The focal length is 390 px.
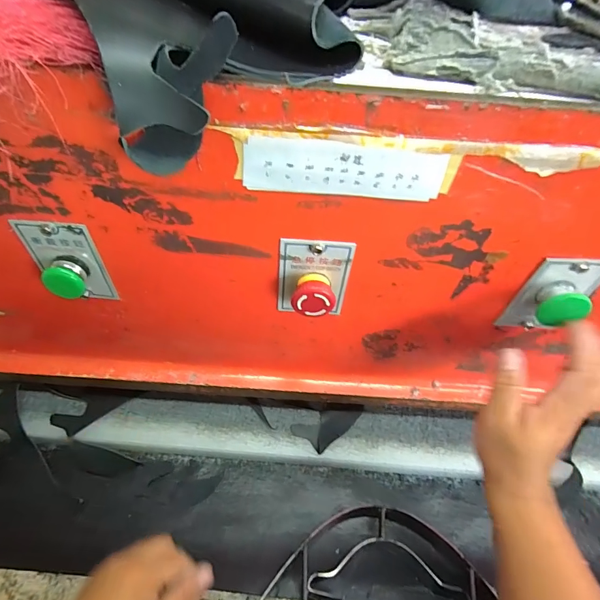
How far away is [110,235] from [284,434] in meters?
0.307

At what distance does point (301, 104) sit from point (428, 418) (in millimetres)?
418

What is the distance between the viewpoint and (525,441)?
303 millimetres

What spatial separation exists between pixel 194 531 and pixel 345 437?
0.687 ft

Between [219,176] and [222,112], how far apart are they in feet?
0.141

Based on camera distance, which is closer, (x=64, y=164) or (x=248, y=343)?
(x=64, y=164)

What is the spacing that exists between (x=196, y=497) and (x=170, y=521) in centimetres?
3.9

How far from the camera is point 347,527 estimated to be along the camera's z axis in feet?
1.464

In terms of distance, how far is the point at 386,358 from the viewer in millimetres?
443

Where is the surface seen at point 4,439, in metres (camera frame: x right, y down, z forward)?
(-0.364, 0.172, 0.454)

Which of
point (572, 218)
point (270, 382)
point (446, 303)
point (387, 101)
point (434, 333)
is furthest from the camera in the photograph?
point (270, 382)

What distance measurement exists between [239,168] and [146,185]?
0.070 m

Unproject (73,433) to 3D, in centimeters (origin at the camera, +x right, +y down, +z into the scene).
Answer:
(-28.0, 16.5, 45.7)

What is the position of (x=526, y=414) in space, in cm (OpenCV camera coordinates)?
(17.8, 9.1, 30.7)

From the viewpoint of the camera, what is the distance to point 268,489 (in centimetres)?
46.7

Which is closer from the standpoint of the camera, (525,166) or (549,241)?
(525,166)

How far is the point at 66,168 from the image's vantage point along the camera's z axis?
0.881ft

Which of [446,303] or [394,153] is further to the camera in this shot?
[446,303]

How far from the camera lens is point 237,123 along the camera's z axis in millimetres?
244

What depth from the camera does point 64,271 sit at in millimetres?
321

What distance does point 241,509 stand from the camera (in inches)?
17.63

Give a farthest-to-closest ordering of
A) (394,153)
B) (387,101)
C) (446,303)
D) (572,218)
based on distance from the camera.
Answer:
(446,303)
(572,218)
(394,153)
(387,101)

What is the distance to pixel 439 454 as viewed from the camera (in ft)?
1.573
